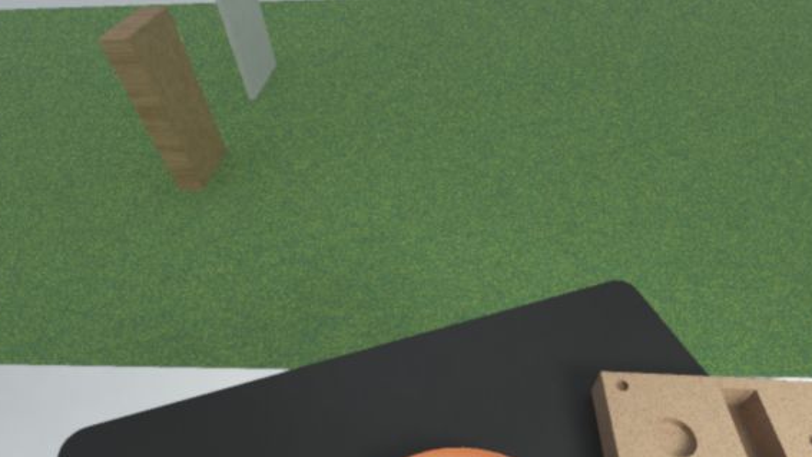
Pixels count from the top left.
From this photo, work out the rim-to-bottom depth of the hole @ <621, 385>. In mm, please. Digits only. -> 6
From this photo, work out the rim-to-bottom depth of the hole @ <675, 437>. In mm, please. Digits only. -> 8
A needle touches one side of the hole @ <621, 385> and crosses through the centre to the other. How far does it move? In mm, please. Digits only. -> 10
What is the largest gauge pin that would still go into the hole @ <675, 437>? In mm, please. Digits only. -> 29
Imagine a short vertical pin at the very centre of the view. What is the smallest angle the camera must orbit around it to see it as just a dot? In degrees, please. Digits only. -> 48
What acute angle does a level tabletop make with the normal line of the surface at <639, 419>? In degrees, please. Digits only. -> 90
